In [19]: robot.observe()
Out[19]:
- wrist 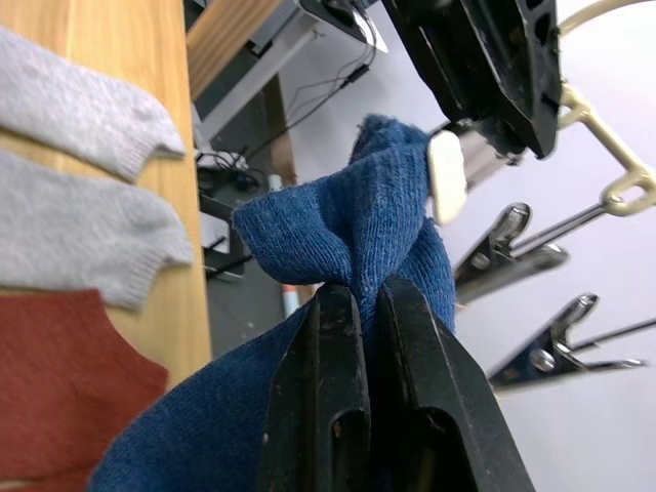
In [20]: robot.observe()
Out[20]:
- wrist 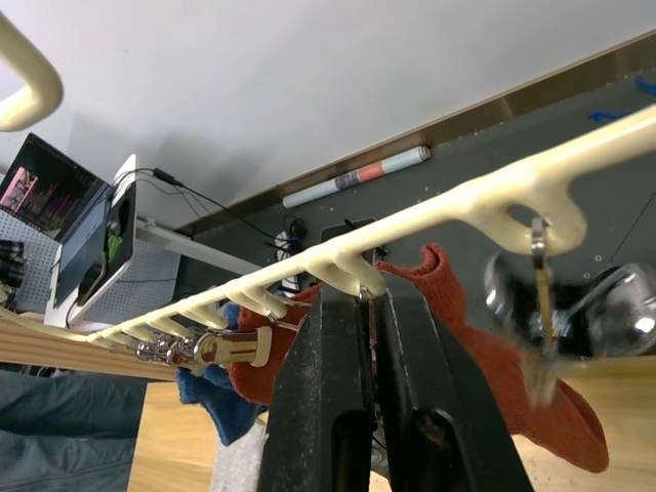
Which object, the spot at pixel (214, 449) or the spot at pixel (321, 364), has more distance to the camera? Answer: spot at pixel (214, 449)
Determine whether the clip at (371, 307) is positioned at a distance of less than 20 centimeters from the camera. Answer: yes
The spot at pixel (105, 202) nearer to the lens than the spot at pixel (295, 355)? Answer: no
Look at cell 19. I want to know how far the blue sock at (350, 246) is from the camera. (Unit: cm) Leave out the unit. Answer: 9.9
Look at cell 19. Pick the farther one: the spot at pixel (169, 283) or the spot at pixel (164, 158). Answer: spot at pixel (164, 158)
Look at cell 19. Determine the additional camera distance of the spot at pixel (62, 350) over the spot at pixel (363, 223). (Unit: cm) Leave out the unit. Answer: 11.2
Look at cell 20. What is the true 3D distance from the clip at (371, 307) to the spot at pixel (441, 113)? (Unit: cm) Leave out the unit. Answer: 113.3
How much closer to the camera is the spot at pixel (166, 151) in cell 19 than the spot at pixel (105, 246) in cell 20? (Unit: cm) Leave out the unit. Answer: 70.9
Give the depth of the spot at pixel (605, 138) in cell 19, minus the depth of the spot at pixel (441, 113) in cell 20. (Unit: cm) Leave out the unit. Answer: -97.4
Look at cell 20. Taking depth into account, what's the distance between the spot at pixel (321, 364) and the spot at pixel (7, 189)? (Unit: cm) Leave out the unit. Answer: 146.1
